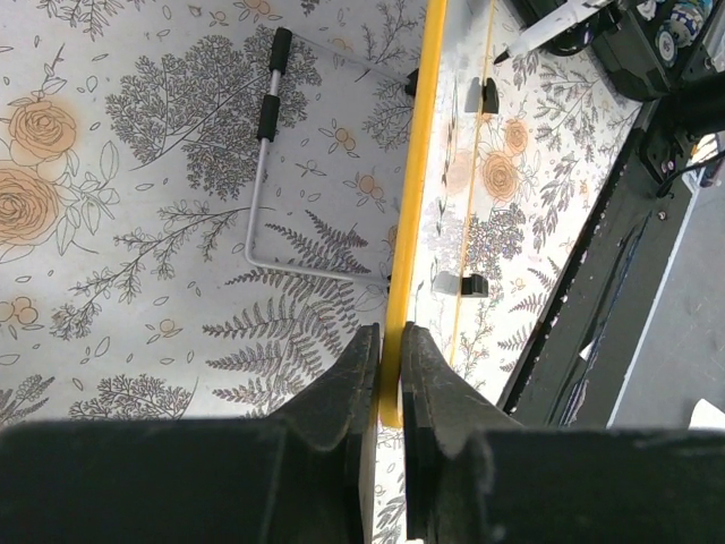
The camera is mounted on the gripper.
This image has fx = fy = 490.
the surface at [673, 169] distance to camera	51 centimetres
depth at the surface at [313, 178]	32 centimetres
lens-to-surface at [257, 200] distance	30 centimetres
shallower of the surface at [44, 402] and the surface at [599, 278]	the surface at [44, 402]
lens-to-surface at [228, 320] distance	29 centimetres
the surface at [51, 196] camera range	26 centimetres
